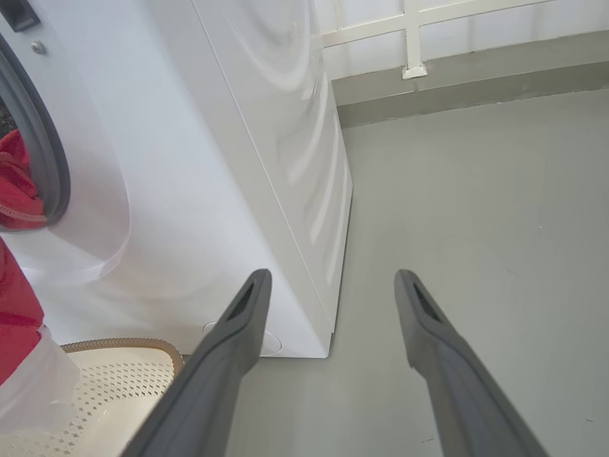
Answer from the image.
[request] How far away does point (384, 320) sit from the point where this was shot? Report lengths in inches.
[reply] 17.8 in
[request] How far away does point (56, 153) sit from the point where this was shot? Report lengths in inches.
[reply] 10.3 in
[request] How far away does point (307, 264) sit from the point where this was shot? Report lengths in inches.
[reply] 14.2 in
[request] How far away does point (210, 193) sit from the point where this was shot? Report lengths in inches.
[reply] 9.3 in
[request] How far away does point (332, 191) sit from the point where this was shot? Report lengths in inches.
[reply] 19.7 in
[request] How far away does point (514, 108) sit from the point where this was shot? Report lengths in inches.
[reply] 28.8 in
